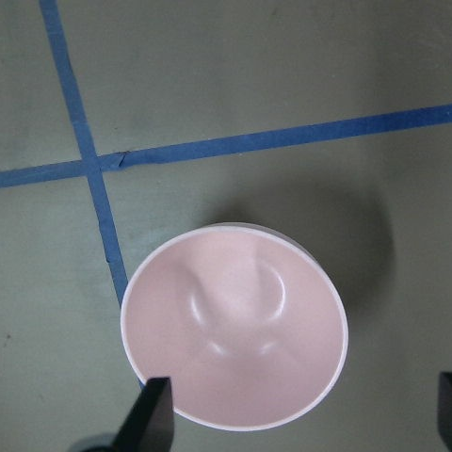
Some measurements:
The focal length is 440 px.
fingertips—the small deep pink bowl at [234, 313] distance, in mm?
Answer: 123 millimetres.
